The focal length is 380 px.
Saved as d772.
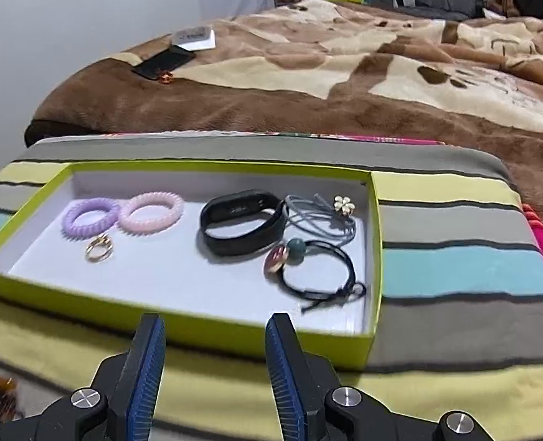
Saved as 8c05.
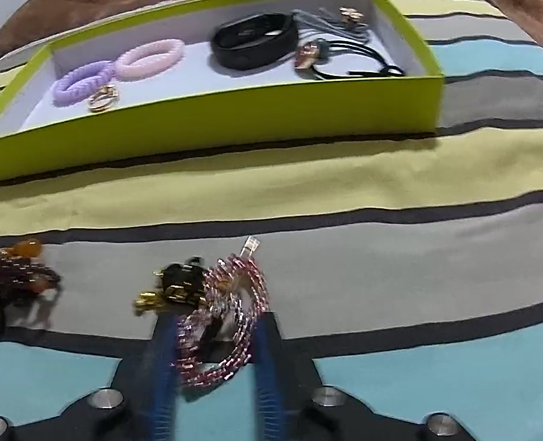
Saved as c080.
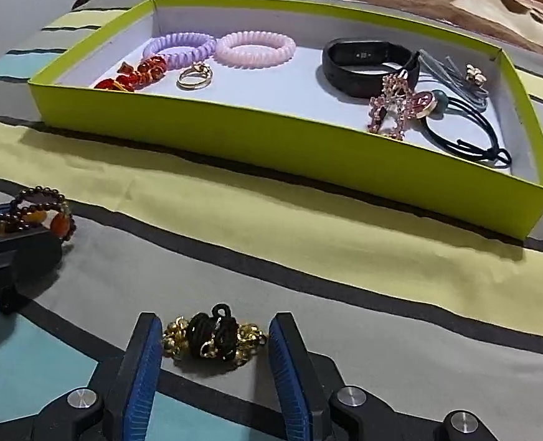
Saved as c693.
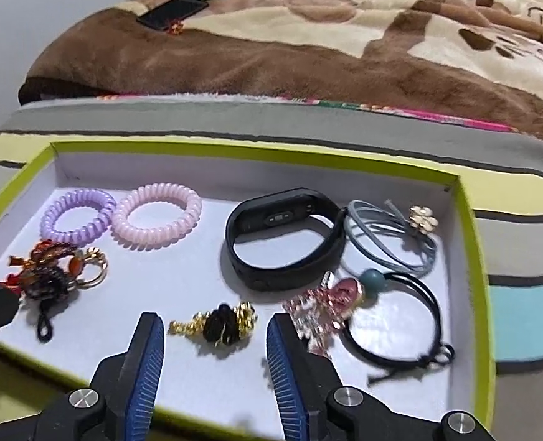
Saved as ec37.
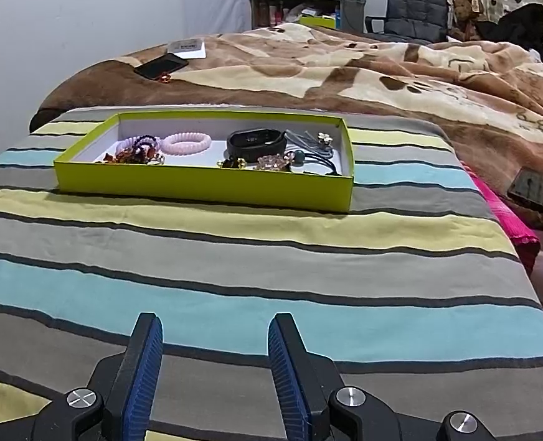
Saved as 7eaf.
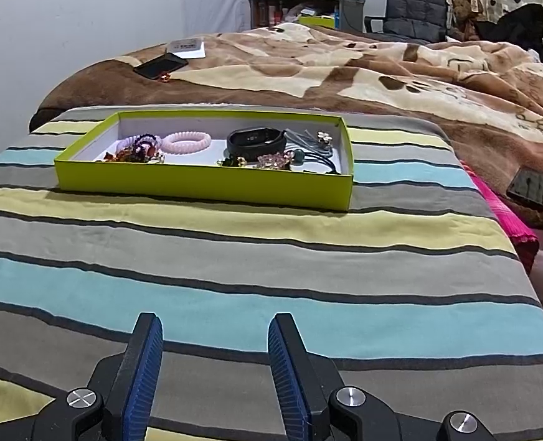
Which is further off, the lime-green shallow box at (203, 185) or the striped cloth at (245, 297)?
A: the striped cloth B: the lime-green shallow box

B

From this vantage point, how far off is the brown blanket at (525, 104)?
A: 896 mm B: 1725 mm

A

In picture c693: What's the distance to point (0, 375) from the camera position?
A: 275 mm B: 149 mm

B

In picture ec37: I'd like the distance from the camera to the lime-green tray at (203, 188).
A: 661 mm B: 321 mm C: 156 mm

B

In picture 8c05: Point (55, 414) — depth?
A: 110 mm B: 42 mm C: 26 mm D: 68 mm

A

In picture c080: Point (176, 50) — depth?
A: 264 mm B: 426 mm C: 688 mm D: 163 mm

A

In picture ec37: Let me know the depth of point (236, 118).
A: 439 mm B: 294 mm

A

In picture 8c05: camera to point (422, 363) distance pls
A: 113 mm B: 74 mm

A

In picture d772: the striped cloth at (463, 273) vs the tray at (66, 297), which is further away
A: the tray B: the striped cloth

B

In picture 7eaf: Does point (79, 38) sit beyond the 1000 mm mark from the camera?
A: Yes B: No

A

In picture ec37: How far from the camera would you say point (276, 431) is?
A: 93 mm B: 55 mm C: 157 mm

C

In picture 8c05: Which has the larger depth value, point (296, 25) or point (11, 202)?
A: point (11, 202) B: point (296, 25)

B

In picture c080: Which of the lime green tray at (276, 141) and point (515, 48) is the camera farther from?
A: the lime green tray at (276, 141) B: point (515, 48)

B

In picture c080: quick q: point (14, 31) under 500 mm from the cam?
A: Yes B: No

B

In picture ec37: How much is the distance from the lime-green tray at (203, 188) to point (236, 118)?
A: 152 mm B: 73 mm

A

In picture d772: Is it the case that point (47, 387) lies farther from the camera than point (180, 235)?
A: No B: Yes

A

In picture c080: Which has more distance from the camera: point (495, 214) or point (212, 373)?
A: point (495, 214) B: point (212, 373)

A

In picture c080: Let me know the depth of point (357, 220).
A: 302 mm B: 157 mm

B

